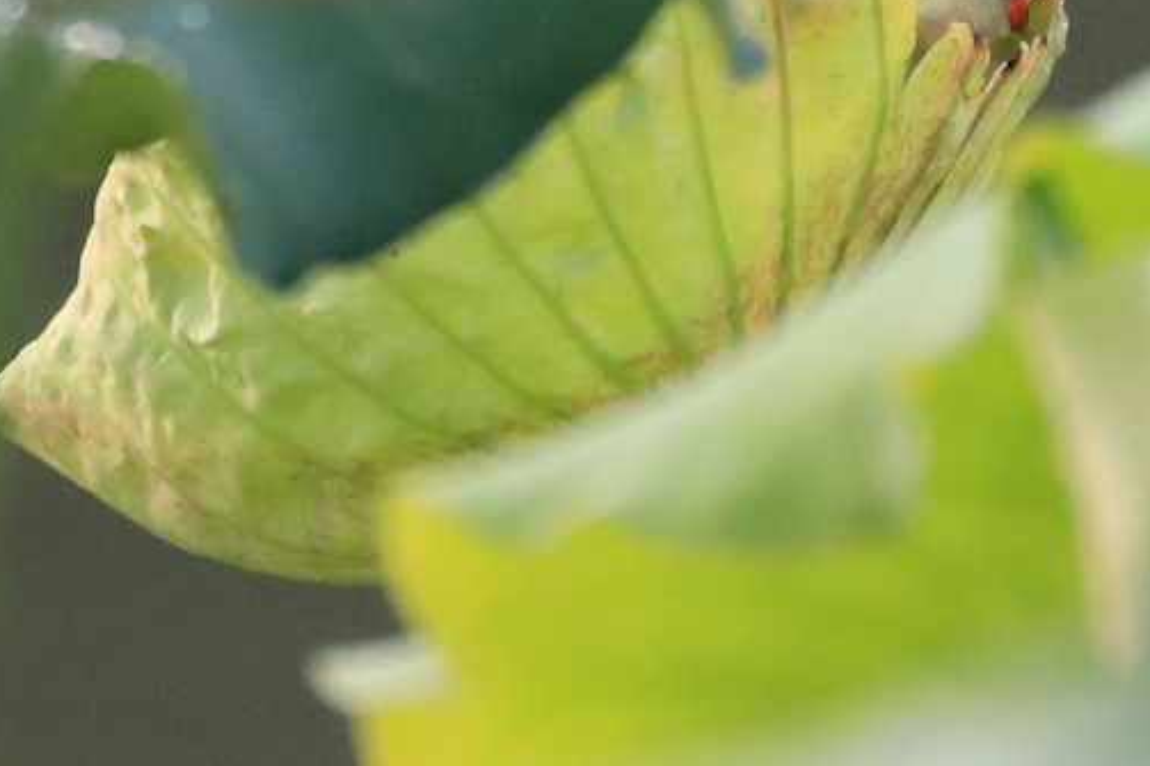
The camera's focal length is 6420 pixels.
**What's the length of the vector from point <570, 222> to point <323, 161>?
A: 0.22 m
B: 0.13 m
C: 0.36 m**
A: 0.22 m

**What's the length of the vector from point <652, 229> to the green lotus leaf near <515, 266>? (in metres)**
0.03 m

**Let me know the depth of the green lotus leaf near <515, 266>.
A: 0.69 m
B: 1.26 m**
B: 1.26 m

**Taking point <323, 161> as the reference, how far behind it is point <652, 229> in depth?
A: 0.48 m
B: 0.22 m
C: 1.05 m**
B: 0.22 m

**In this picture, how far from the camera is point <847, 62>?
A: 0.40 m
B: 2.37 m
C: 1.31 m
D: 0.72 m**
C: 1.31 m

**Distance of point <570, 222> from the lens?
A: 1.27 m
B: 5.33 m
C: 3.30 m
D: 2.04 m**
A: 1.27 m

